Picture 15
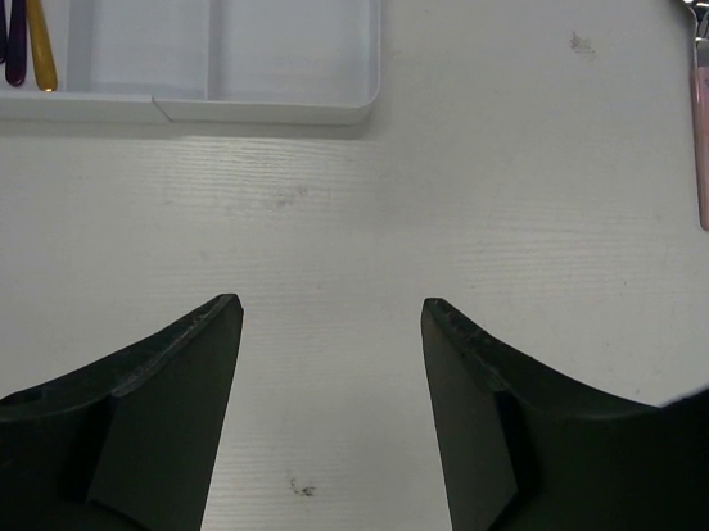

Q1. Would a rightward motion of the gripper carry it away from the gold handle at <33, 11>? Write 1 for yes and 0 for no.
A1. 1

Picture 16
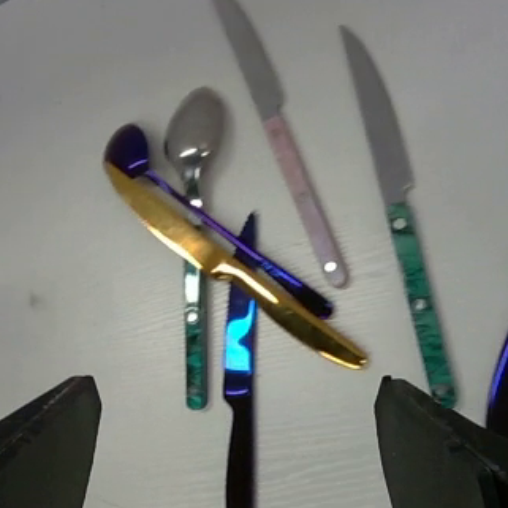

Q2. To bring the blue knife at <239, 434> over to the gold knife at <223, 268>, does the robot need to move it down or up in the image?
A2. up

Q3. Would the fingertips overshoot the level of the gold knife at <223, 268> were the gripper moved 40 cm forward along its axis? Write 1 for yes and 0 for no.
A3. 1

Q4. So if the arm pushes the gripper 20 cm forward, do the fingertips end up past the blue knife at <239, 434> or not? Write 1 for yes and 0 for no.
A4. 1

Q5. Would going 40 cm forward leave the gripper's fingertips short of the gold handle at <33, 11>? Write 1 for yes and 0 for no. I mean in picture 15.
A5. 0

